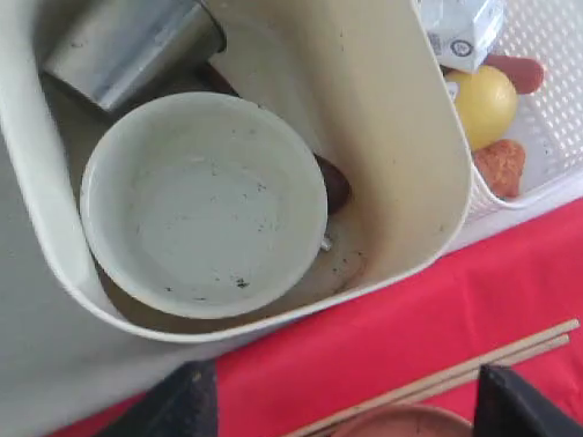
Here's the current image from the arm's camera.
In the real world, how wide is the pale bowl at (205, 202) in centimetres? Digits only.

13

Give the depth of the dark spoon at (334, 186) relative to the camera. Use centimetres. Digits only.

37

Depth of the pale bowl at (205, 202) from the viewer in centimetres? Digits only.

35

